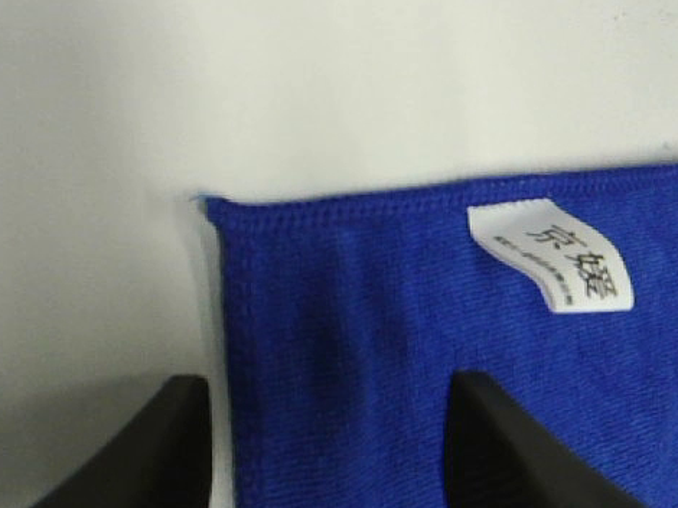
If the end effector travels 5.1 cm straight along where it's pointed, does it stop short of the small white tag? Answer: nope
Does the TCP fall short of the royal-blue towel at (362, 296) after 1 cm along its heading? Answer: yep
Tell me if the tool tip is pointed at the royal-blue towel with no more than 3 cm of miss. Answer: yep
For alignment with the small white tag, how much vertical motion in the tool frame does the gripper need? No need to be exact. Answer: 2 cm up
Give the horizontal offset in the image from the fingertips to the small white tag. No need to be exact. Answer: 5 cm to the right
